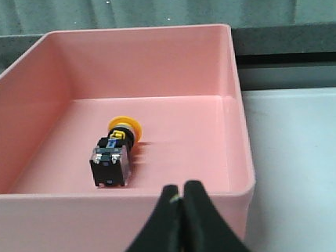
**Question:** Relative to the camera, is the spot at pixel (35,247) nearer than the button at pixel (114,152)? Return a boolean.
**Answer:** True

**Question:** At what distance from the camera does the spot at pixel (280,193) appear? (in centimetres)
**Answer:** 35.7 centimetres or so.

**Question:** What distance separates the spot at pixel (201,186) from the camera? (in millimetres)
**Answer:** About 111 millimetres from the camera.

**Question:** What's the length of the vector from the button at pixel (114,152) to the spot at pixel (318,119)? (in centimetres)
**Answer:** Somewhere around 25.0 centimetres.

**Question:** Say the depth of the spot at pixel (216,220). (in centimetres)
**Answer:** About 9.0 centimetres from the camera.

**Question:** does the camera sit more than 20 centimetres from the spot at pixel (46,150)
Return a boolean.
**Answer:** True

